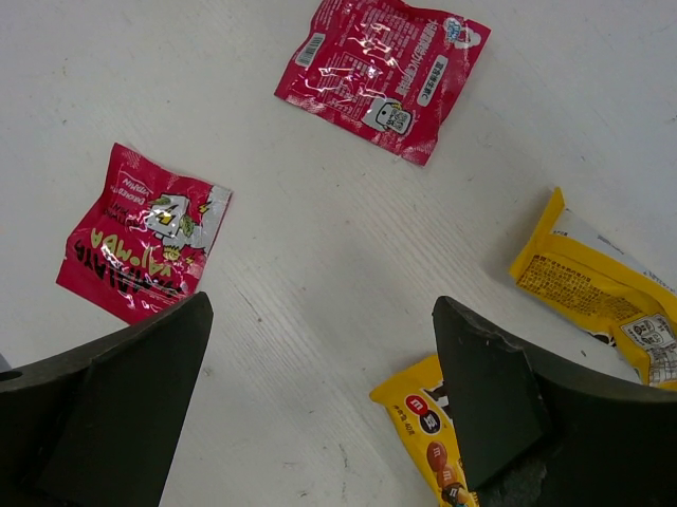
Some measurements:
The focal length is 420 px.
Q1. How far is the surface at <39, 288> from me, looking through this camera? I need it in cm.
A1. 27.3 centimeters.

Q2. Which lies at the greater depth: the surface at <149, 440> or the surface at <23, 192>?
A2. The surface at <23, 192>.

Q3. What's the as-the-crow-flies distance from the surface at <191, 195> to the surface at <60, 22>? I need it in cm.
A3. 14.7 centimeters.

